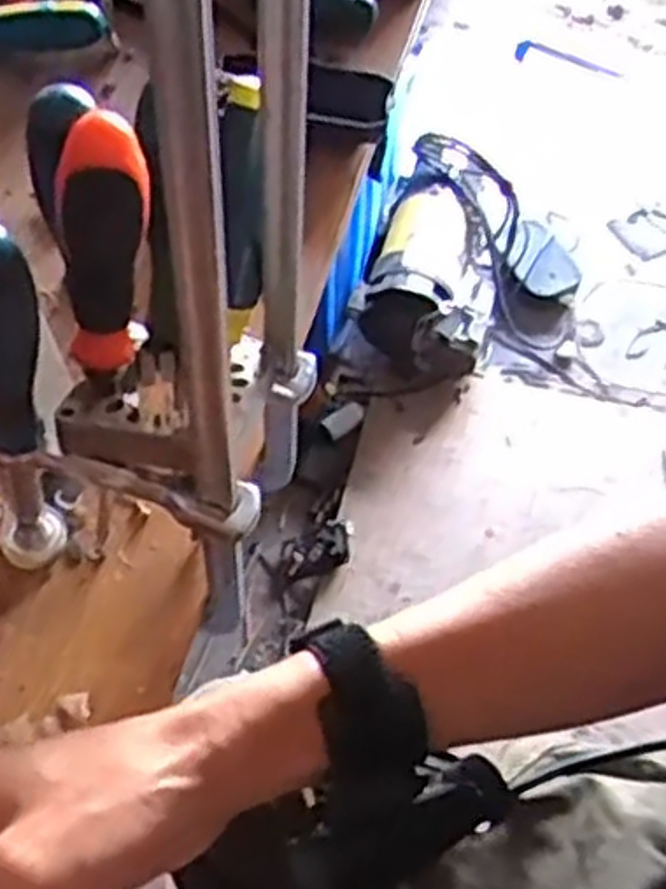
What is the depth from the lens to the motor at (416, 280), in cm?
152.7
